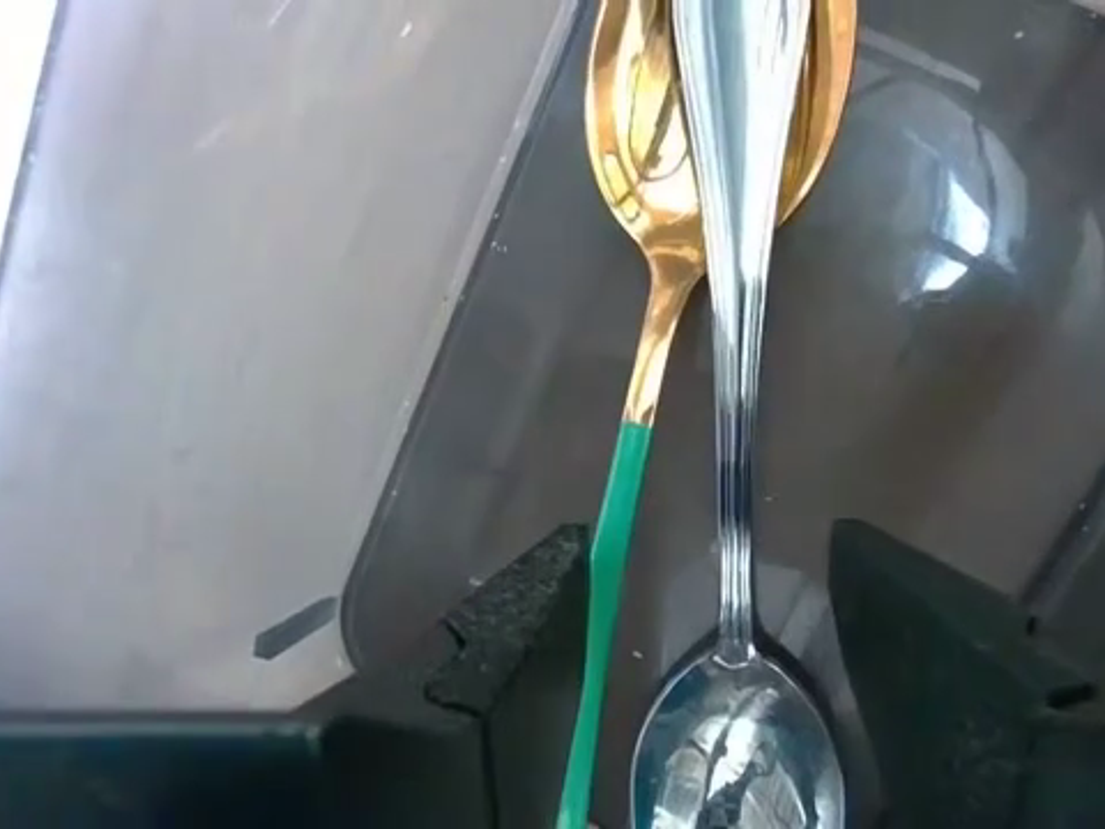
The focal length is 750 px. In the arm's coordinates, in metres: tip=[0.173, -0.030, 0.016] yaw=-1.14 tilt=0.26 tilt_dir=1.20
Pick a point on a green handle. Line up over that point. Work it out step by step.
Green handle: at (615, 512)
Spot straight below the gripper: (726, 498)
Offset right in the picture ≈ -0.022 m
Offset up in the picture ≈ -0.004 m
Picture right, in the arm's axes = (cos(yaw), sin(yaw)) = (cos(-1.14), sin(-1.14)) = (0.418, -0.909)
Picture up, in the arm's axes = (-sin(yaw), cos(yaw)) = (0.909, 0.418)
Move = offset right * picture right + offset up * picture up = -0.022 * (0.418, -0.909) + (-0.004) * (0.909, 0.418) = (-0.013, 0.018) m
Goal = tip + move = (0.173, -0.030) + (-0.013, 0.018) = (0.160, -0.012) m
Distance to move = sqrt((-0.013)^2 + 0.018^2) = 0.022 m
Already lined up (within 0.02 m)? 0.022 >= 0.02, so no
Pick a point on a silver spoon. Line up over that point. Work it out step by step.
Silver spoon: at (730, 461)
Spot straight below the gripper: (726, 498)
Offset right in the picture ≈ 0.000 m
Offset up in the picture ≈ 0.008 m
Picture right, in the arm's axes = (cos(yaw), sin(yaw)) = (cos(-1.14), sin(-1.14)) = (0.418, -0.909)
Picture up, in the arm's axes = (-sin(yaw), cos(yaw)) = (0.909, 0.418)
Move = offset right * picture right + offset up * picture up = 0.000 * (0.418, -0.909) + 0.008 * (0.909, 0.418) = (0.007, 0.003) m
Goal = tip + move = (0.173, -0.030) + (0.007, 0.003) = (0.180, -0.027) m
Distance to move = sqrt(0.007^2 + 0.003^2) = 0.008 m
Already lined up (within 0.02 m)? 0.008 < 0.02, so yes
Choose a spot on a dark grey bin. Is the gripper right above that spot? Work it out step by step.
Dark grey bin: at (314, 394)
Spot straight below the gripper: (726, 498)
Offset right in the picture ≈ -0.088 m
Offset up in the picture ≈ 0.016 m
Picture right, in the arm's axes = (cos(yaw), sin(yaw)) = (cos(-1.14), sin(-1.14)) = (0.418, -0.909)
Picture up, in the arm's axes = (-sin(yaw), cos(yaw)) = (0.909, 0.418)
Move = offset right * picture right + offset up * picture up = -0.088 * (0.418, -0.909) + 0.016 * (0.909, 0.418) = (-0.022, 0.087) m
Goal = tip + move = (0.173, -0.030) + (-0.022, 0.087) = (0.151, 0.057) m
Distance to move = sqrt((-0.022)^2 + 0.087^2) = 0.090 m
Lined up (within 0.02 m)? 0.090 >= 0.02, so no
